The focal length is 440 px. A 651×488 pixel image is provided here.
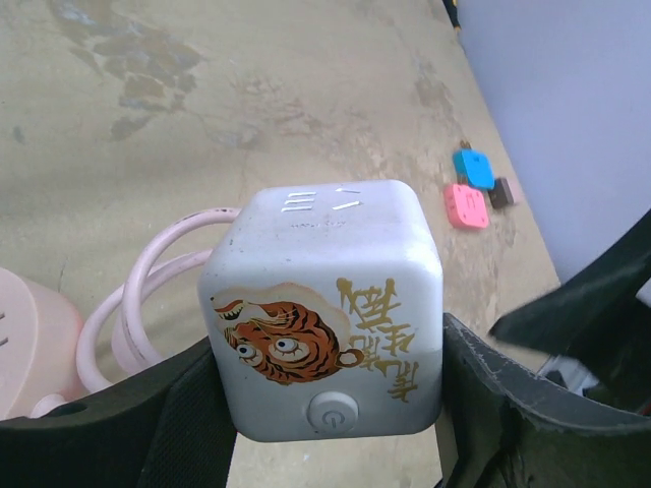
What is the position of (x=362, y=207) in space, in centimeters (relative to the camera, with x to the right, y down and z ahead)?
(1.0, -1.0, 11.7)

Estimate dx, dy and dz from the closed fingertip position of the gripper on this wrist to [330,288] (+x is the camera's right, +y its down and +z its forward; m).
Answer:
(-0.006, -0.016, -0.053)

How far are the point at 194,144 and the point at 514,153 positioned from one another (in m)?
0.57

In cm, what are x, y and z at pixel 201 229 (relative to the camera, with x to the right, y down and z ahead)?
(-9.2, -1.1, 33.8)

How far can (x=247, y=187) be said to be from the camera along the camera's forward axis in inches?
14.75

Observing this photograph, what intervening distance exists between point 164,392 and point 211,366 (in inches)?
0.85

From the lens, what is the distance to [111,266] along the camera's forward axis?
0.966 feet

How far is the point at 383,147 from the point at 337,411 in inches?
16.78

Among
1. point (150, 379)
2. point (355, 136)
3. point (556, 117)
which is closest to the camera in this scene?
point (150, 379)

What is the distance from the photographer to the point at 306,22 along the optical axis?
48.5 cm

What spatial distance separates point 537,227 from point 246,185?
0.56 m

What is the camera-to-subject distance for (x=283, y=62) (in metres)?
0.44

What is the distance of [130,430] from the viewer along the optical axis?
0.07 metres

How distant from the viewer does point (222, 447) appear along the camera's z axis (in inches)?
4.51

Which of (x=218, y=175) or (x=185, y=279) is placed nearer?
(x=185, y=279)

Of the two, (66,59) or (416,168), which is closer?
(66,59)

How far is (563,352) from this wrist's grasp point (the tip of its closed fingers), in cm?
13.6

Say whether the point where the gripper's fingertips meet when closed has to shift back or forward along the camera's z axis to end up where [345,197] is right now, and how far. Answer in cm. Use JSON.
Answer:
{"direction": "back", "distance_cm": 2.5}

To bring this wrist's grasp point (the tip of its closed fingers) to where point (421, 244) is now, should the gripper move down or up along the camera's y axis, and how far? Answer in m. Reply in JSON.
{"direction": "up", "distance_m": 0.025}

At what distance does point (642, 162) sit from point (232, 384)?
69.9 centimetres

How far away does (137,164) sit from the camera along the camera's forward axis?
32.5 centimetres

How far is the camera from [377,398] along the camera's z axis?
106 mm

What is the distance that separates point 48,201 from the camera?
0.935 feet

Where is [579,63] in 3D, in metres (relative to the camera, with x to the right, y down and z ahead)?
(0.384, -0.274, 0.624)

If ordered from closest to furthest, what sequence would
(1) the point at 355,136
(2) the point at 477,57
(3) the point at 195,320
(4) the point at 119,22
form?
(3) the point at 195,320 < (4) the point at 119,22 < (1) the point at 355,136 < (2) the point at 477,57

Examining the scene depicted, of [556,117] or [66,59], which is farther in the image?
[556,117]

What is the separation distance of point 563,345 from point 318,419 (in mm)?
160
